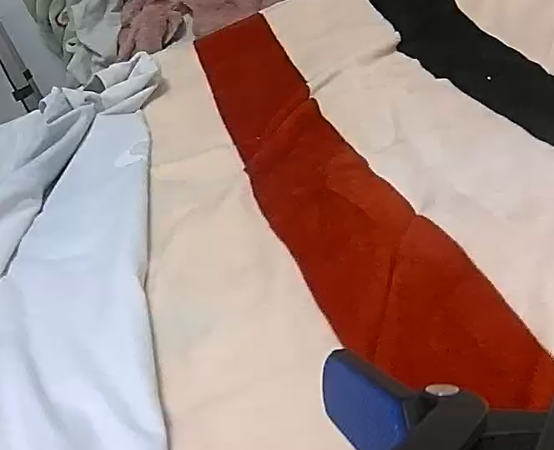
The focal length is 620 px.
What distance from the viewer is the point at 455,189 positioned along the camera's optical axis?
1.282 feet

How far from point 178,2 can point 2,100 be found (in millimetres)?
671

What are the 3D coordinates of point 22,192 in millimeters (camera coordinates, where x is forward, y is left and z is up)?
(499, 217, 28)

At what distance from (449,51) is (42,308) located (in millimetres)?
422

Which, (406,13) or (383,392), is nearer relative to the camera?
(383,392)

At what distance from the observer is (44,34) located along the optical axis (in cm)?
154.6

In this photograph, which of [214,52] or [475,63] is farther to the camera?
[214,52]

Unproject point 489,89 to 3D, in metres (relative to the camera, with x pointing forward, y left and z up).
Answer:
(0.480, -0.177, 0.108)

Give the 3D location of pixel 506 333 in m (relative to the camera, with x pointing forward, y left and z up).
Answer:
(0.274, -0.109, -0.050)

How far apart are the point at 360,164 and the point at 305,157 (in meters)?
0.044

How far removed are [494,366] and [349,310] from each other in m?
0.087

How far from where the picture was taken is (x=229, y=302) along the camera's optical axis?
1.152 ft

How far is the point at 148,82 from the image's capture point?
0.635 metres

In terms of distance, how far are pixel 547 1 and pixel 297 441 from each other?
518 mm

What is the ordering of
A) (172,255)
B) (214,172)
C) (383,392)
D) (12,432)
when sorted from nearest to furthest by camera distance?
1. (383,392)
2. (12,432)
3. (172,255)
4. (214,172)

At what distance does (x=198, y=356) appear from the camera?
32.0cm

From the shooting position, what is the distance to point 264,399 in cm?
28.8

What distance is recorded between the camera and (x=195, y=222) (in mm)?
428

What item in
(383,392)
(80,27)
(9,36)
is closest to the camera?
(383,392)

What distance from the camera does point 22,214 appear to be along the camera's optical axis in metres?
0.491

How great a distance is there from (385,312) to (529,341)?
0.259ft

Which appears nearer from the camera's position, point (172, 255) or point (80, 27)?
point (172, 255)

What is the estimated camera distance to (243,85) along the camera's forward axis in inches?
23.91
